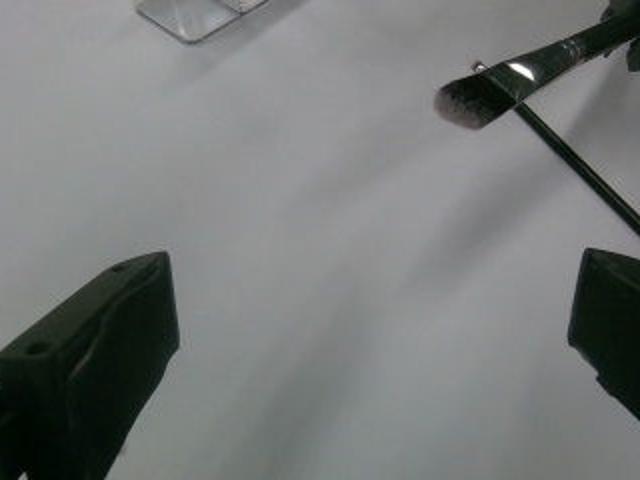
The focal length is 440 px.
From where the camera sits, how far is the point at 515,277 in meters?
0.19

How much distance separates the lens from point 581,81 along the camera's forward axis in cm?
26.1

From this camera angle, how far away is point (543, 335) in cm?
17.9

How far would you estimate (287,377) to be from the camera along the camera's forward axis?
169mm

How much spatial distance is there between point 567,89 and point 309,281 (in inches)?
7.91

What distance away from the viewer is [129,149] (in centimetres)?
22.4

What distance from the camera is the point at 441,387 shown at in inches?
6.61

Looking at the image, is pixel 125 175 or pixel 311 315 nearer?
pixel 311 315

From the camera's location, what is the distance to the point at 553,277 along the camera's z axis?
0.635 ft

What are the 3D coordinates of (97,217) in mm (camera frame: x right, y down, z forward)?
(-103, -11, 203)

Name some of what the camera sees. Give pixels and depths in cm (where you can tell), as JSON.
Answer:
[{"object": "clear compartmented box", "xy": [197, 15]}, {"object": "thin black brush", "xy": [589, 175], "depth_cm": 22.1}]

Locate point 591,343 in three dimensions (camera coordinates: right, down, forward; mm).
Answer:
(54, 20, 84)

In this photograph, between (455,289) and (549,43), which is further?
(549,43)

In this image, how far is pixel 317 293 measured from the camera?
0.612 feet

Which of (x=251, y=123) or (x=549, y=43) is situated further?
(x=549, y=43)

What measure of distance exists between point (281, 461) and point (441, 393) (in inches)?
2.56

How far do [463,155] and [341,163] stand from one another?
0.215 ft

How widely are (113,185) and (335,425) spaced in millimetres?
151
